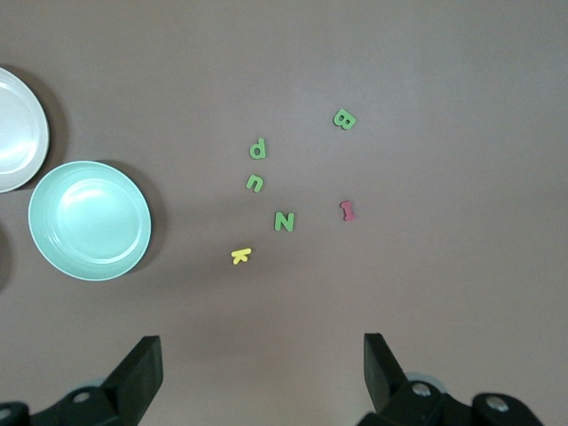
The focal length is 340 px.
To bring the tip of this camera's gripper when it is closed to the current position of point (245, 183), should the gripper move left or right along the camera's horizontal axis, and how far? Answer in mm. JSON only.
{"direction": "left", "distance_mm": 56}

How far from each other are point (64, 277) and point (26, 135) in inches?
9.60

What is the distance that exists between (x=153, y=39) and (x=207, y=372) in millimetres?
574

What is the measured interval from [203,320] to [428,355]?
0.413 meters

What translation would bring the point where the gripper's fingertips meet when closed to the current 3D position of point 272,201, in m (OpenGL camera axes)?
(-0.012, 0.082, -0.410)

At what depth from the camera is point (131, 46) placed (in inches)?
20.86

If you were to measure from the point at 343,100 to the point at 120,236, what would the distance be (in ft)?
1.410

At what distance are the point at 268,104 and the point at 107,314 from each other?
0.462m

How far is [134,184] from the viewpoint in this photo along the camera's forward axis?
541 millimetres

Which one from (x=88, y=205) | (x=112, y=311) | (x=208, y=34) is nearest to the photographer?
(x=208, y=34)

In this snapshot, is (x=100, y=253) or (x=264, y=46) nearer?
(x=264, y=46)

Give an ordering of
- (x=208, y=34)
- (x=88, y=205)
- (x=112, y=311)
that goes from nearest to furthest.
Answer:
1. (x=208, y=34)
2. (x=88, y=205)
3. (x=112, y=311)

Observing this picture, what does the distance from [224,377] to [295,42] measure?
1.941 feet

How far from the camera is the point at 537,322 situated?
0.614 m

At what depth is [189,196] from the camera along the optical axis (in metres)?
0.571

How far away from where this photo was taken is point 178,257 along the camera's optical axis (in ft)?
1.935

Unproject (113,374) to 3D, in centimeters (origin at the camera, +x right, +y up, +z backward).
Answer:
(-5.9, -5.5, -11.6)

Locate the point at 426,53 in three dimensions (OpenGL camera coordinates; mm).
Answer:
(220, 252, -534)

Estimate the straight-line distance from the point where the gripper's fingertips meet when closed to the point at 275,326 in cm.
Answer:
47.0

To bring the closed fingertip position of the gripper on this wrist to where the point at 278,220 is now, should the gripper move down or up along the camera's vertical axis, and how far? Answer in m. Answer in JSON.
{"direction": "up", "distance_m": 0.049}

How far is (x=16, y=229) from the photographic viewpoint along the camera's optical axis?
1.901ft

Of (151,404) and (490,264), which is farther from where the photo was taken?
(151,404)

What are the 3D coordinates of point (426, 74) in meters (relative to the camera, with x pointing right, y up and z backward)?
(0.222, 0.221, -0.539)

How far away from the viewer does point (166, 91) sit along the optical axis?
1.778ft

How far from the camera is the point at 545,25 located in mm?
527

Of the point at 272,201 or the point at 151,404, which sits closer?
the point at 272,201

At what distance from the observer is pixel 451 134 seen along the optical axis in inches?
21.88
